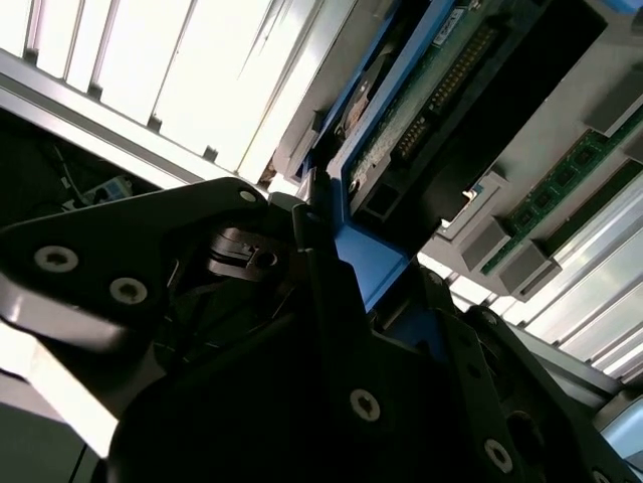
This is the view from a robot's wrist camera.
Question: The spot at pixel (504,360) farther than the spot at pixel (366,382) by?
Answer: 1.6 in

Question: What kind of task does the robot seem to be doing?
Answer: Handling computer hardware parts

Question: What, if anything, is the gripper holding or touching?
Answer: It appears to be gripping a blue-framed part.

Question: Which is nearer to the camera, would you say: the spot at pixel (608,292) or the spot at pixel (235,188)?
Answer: the spot at pixel (235,188)

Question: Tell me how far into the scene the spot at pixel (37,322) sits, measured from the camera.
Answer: 2.4 in

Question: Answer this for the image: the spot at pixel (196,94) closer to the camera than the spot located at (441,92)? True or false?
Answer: false

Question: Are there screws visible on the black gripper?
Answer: Yes, several

